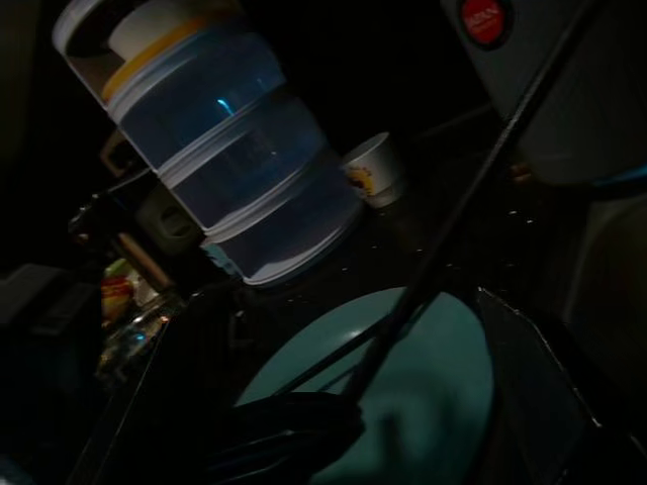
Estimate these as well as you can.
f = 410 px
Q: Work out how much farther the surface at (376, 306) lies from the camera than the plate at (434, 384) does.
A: about 100 millimetres
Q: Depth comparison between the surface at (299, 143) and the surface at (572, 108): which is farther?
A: the surface at (299, 143)
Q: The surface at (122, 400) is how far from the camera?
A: about 65 millimetres
